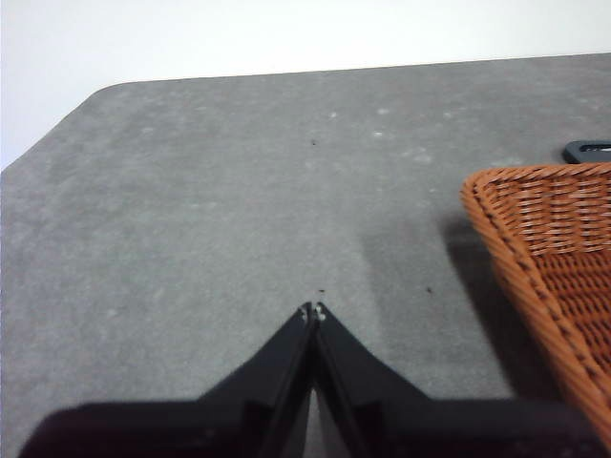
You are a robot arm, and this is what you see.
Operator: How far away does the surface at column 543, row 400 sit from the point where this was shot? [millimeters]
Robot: 228
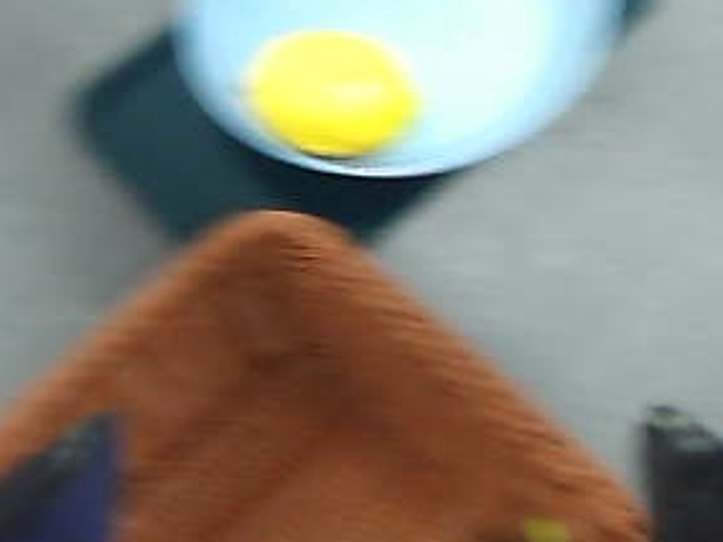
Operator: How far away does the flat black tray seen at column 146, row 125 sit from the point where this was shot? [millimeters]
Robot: 567
